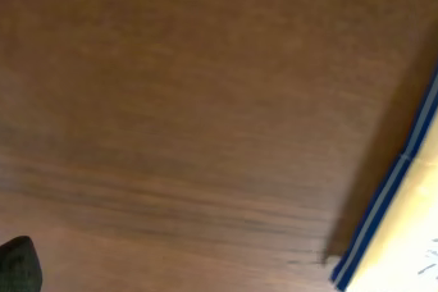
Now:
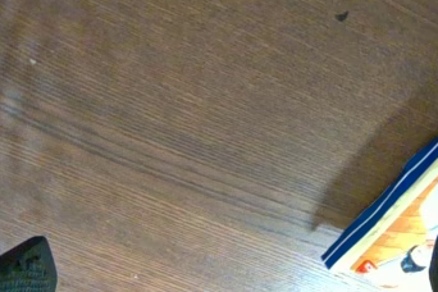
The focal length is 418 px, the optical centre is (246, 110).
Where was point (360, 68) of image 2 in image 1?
[227, 2]
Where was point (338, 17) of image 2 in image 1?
out of view
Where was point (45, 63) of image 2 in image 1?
out of view
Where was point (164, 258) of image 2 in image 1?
hidden
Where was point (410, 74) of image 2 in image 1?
[297, 0]
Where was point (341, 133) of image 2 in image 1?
[219, 93]
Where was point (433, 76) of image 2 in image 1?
out of view
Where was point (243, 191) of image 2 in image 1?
[106, 188]
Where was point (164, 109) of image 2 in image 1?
out of view
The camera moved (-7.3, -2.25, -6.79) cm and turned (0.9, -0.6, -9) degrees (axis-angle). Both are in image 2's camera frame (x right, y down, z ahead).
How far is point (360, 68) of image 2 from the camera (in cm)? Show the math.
Match in image 1: (227, 2)
Lens distortion: small
Without the rotation = (227, 2) rotated by (-0.9, 0.6, 9) degrees = (248, 8)
Disparity in x = 248 - 360 = -112 px
Pixels from centre = 248 - 246 = 2 px
Depth = (focal length * move right - pixels from centre * move ahead) / disparity = (418 * (-7.3) - 2 * (-6.79)) / (-112) = (-3051.4 - (-13.58)) / (-112) = -3037.82 / (-112) = 27.1 cm
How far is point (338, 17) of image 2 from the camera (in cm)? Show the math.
Match in image 1: out of view, so can't triangulate
Depth by eye: about 26.4 cm
